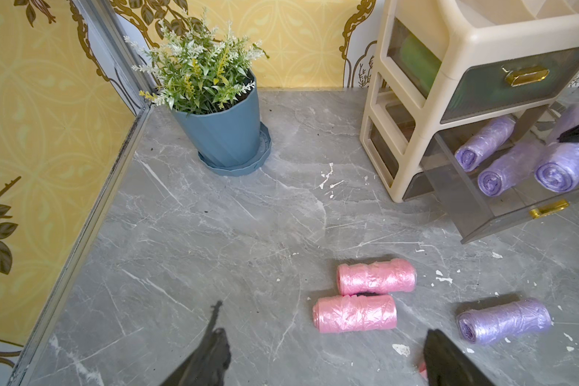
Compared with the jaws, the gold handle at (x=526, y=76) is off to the right.
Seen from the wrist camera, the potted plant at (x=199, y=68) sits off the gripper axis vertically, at 9 centimeters up.
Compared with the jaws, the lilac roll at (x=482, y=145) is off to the right.
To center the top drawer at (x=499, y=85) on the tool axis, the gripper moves 19 centimeters to the right and 7 centimeters up.
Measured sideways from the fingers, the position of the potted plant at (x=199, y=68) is 15 centimeters to the left.
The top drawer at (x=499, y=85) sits 31 centimeters from the gripper's fingertips.
